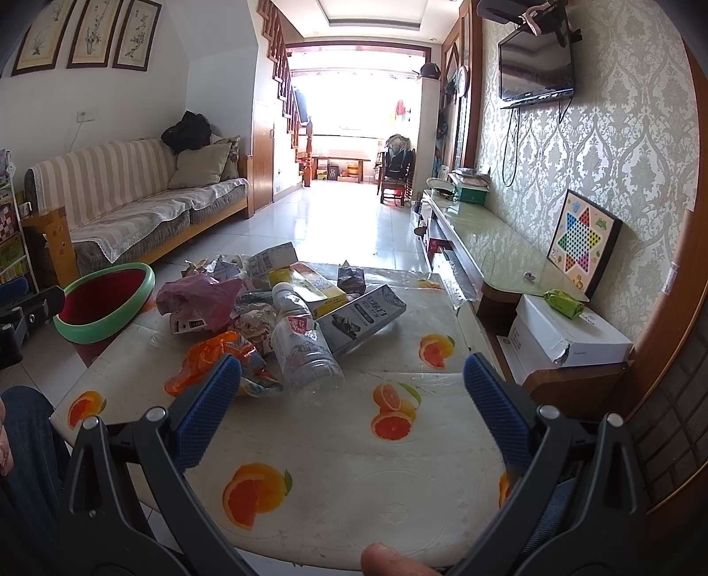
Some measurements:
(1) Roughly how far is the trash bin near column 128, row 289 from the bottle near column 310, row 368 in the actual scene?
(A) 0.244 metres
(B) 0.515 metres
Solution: (B) 0.515 metres
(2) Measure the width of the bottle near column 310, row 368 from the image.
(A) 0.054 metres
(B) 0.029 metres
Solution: (A) 0.054 metres
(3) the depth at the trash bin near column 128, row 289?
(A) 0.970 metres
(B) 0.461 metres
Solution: (B) 0.461 metres
